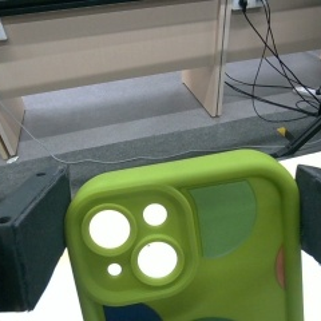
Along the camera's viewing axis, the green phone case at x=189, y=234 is 9.0 cm out.
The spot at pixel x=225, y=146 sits 153.3 cm from the camera.
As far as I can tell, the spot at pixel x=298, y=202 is 9.2 cm from the camera.
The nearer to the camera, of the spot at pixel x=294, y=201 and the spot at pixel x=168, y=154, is the spot at pixel x=294, y=201.
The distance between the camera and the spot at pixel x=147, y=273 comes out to 9.2 cm.
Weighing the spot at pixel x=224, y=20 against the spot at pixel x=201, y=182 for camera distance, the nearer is the spot at pixel x=201, y=182.
